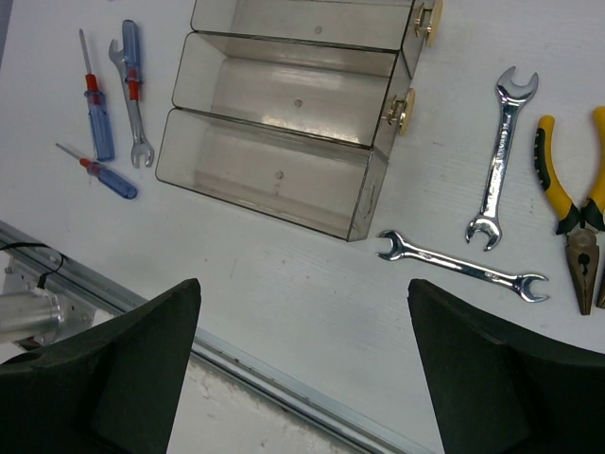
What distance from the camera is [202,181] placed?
439mm

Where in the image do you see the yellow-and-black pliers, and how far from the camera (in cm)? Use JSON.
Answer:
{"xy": [572, 218], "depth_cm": 28.9}

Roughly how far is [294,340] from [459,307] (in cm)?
30.5

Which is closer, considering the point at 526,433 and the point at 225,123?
the point at 526,433

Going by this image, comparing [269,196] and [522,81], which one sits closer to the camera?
[522,81]

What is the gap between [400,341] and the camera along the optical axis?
1.146ft

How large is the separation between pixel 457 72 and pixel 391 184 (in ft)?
0.377

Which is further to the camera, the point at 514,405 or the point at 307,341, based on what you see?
the point at 307,341

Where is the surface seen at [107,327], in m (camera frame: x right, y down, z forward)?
(-0.052, 0.025, 0.095)

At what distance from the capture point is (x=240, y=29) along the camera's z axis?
420 millimetres

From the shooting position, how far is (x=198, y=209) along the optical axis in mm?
441

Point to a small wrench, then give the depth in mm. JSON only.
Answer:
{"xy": [132, 105], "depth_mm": 479}

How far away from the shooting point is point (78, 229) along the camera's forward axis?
523 mm

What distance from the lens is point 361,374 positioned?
0.363 m

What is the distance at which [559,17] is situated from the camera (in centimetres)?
30.2

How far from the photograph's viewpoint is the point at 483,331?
0.089 meters

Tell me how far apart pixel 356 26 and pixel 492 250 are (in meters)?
0.250

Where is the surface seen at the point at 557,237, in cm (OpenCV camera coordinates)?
(20.4, 0.7, 30.0)

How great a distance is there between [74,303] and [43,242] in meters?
0.119
